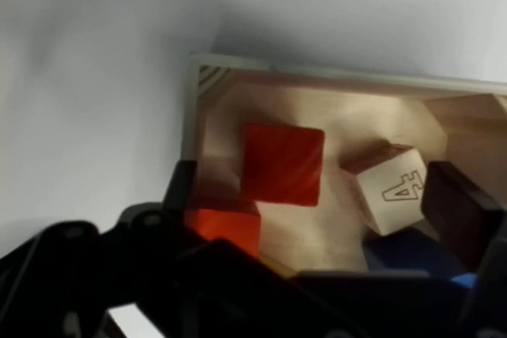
<question>Let me know the depth of the red block located at column 283, row 148. I need it in cm. Say it as you would aloud.</question>
<answer>eighteen centimetres</answer>
<question>Would the red block located at column 283, row 148 make it through a 2 centimetres-wide passage?</question>
<answer>no</answer>
